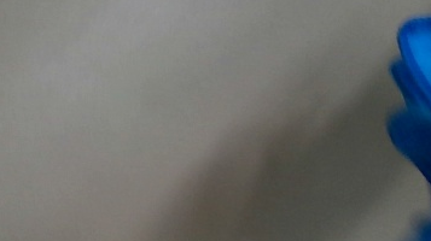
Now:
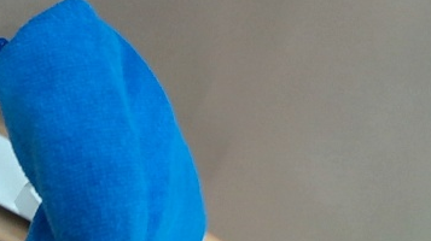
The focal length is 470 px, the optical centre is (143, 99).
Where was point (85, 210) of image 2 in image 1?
moved
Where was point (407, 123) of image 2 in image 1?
out of view
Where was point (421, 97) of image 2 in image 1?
out of view
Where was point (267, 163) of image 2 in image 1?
out of view
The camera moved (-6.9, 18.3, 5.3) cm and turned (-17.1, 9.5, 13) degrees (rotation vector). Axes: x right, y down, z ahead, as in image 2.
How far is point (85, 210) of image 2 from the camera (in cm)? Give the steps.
Match in image 1: it moved, so can't triangulate
Depth by eye ≈ 12.5 cm
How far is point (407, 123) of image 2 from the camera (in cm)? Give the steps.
Match in image 1: out of view, so can't triangulate
Depth by eye ≈ 52.8 cm
